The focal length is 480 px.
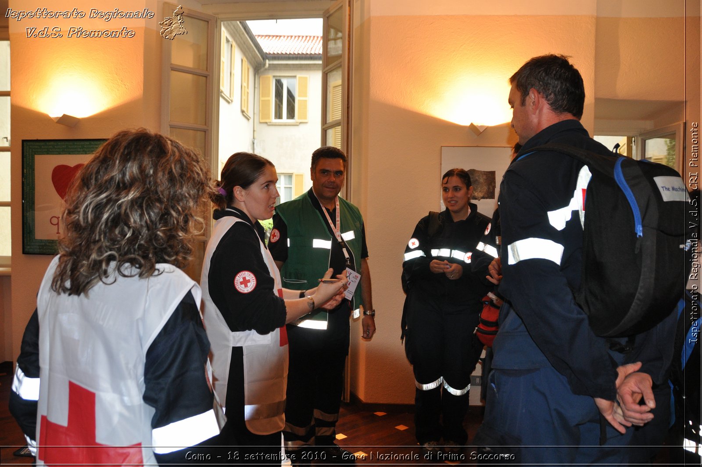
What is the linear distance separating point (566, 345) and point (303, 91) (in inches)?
789

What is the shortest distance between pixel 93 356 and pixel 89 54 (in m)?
4.19

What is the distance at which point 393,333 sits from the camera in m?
3.98

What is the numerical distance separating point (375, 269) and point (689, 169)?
8.15ft

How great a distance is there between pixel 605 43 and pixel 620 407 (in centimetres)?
384

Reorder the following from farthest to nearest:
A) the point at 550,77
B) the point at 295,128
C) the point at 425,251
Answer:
the point at 295,128, the point at 425,251, the point at 550,77

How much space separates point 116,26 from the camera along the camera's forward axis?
4.24 m

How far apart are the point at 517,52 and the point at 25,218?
4.57 m

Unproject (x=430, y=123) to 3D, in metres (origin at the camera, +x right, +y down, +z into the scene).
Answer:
(0.65, -0.91, 3.99)

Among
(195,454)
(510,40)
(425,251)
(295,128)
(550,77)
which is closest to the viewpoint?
(195,454)

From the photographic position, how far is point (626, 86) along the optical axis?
414cm

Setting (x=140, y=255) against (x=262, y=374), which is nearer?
(x=140, y=255)

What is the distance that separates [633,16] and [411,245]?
9.36 ft

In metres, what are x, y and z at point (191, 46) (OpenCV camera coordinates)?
(-1.45, -1.70, 4.41)

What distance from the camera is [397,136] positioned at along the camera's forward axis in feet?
13.0

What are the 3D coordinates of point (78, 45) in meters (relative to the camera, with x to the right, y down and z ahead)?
(-2.42, -1.67, 4.29)

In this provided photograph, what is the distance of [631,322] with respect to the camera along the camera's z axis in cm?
121

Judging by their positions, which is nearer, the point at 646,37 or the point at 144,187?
the point at 144,187

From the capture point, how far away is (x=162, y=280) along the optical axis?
98 cm

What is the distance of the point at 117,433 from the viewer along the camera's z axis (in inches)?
37.3

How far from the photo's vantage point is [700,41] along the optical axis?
4055 mm

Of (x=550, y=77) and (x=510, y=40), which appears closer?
(x=550, y=77)

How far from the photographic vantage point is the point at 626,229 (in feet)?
4.03
